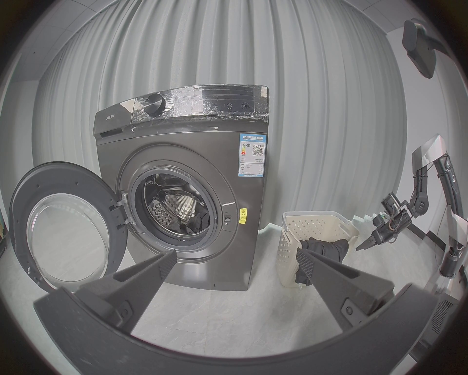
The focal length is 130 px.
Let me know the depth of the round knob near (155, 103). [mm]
256

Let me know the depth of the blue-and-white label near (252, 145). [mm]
307

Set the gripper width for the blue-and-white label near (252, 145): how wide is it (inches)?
2.6

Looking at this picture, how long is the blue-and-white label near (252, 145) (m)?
0.110

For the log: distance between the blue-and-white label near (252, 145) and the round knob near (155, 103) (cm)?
27.7

